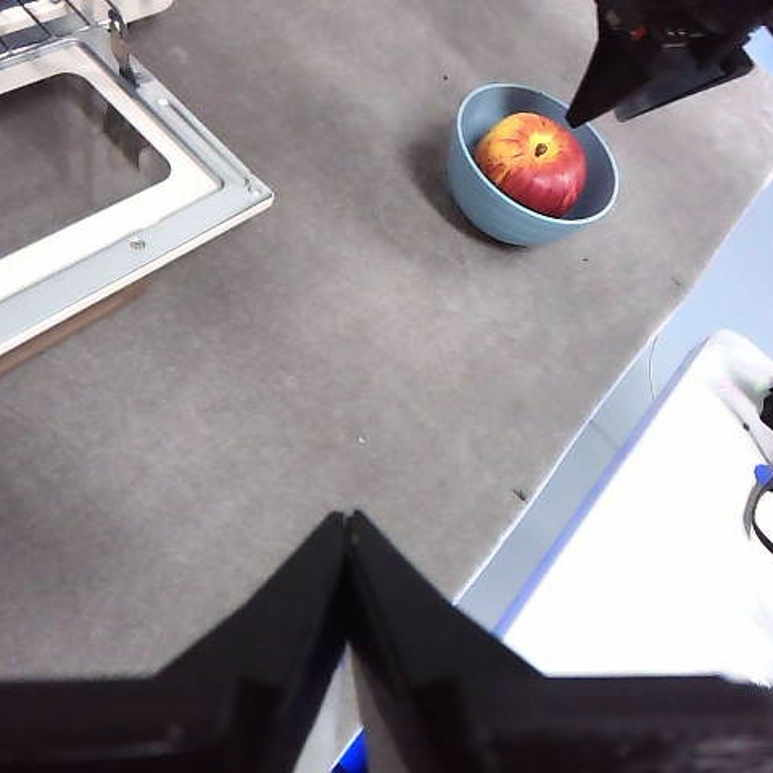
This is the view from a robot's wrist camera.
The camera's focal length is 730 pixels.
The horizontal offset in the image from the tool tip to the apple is 0.117 metres to the right.
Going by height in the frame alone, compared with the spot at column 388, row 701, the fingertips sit higher.
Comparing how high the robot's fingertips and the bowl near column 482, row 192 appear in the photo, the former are lower.
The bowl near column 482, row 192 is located 0.379 metres from the end effector's fingertips.
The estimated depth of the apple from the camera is 0.468 metres.
